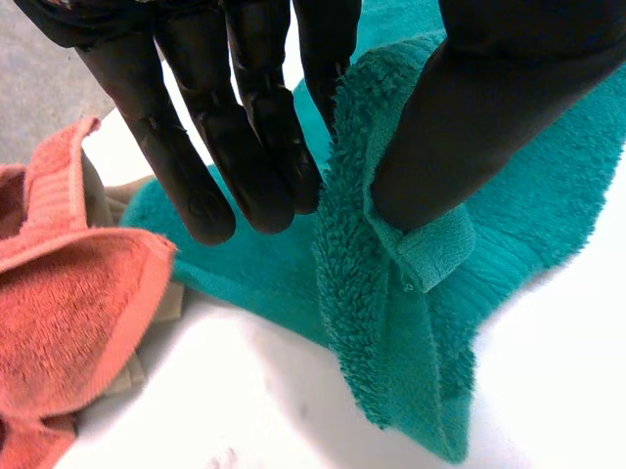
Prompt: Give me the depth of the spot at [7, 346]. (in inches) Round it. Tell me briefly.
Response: The spot at [7, 346] has a depth from the camera of 7 in.

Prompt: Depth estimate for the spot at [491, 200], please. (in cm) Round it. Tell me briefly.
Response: The estimated depth of the spot at [491, 200] from the camera is 18 cm.

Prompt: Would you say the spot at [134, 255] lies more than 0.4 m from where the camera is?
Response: Nope.

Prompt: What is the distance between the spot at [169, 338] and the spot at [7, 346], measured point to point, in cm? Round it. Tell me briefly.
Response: A string stretched from the spot at [169, 338] to the spot at [7, 346] would measure 8 cm.

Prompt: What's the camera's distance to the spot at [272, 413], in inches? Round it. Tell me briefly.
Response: Relative to the camera, the spot at [272, 413] sits at a depth of 7 in.

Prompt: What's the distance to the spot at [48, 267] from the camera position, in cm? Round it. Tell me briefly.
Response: The spot at [48, 267] sits 19 cm from the camera.

